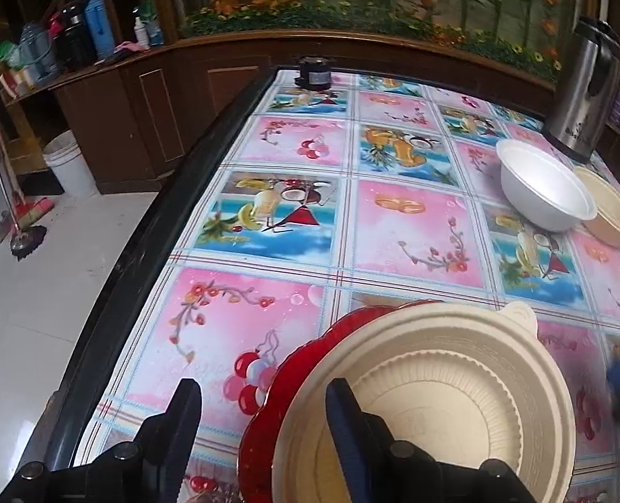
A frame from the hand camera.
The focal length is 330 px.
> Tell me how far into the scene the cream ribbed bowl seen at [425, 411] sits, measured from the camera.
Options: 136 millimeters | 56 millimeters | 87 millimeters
136 millimeters
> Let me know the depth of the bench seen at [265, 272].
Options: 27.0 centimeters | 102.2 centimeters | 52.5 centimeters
27.0 centimeters
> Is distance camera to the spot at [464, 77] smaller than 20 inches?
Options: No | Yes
No
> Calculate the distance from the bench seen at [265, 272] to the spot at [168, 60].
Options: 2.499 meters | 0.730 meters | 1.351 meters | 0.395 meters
1.351 meters
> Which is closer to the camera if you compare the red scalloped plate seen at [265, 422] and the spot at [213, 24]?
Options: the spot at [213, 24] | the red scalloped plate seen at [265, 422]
the red scalloped plate seen at [265, 422]
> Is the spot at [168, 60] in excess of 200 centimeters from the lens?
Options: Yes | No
No
